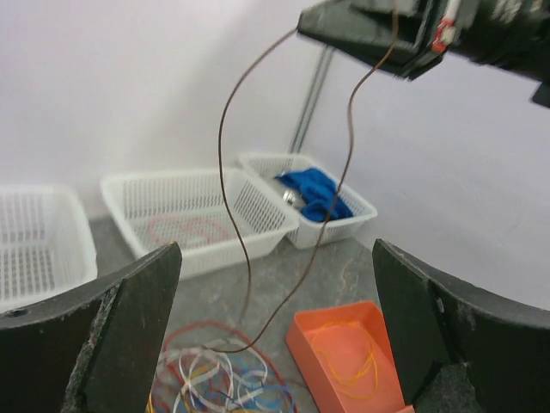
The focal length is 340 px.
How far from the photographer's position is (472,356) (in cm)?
7.3

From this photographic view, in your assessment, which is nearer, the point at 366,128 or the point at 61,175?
the point at 61,175

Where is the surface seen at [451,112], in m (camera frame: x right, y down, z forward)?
(0.388, -0.216, 0.755)

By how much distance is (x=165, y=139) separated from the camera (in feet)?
2.472

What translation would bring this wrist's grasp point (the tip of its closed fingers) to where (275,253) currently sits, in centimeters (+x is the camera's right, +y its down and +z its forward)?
(-0.8, 8.7, 63.6)

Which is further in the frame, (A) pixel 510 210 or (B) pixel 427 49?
(A) pixel 510 210

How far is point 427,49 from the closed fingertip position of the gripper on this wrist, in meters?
0.163

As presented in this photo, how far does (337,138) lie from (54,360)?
3.186 feet

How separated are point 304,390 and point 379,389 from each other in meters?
0.133

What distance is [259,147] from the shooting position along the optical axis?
982mm

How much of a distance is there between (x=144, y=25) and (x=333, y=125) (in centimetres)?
56.1

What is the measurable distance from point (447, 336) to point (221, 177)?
717 millimetres

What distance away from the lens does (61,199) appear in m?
0.586

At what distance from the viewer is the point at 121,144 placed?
0.687m

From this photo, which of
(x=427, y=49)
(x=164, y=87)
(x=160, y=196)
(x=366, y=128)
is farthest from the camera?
(x=366, y=128)

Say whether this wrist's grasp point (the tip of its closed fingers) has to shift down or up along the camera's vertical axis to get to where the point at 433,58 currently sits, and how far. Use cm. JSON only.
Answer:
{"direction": "up", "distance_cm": 11.8}

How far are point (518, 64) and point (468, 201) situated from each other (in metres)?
0.597

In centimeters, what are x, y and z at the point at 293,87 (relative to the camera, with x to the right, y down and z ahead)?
(3.8, -33.7, 94.1)

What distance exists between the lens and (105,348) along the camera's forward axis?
8.6 centimetres

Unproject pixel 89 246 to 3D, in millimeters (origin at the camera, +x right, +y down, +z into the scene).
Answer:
(-284, 58, 500)

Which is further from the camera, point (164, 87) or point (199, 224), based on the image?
point (199, 224)

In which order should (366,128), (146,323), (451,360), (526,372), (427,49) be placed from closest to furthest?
(526,372), (451,360), (146,323), (427,49), (366,128)

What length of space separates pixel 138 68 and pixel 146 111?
0.285ft

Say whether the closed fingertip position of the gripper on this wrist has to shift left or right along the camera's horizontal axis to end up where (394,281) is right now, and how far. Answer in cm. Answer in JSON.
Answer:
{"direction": "right", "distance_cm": 4.3}

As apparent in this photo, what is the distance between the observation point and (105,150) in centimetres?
67.0

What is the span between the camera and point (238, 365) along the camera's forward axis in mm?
521

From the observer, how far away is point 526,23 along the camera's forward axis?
21.4 cm
